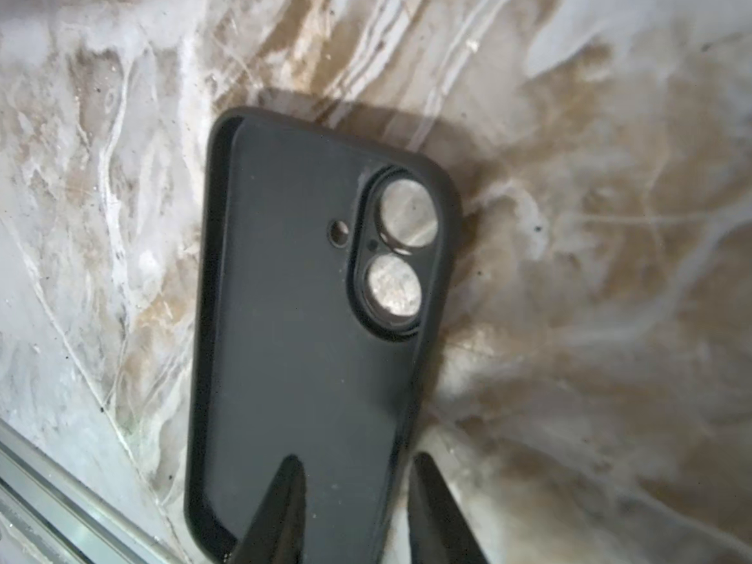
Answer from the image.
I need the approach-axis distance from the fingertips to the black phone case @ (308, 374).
about 1.4 inches
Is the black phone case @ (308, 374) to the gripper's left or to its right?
left
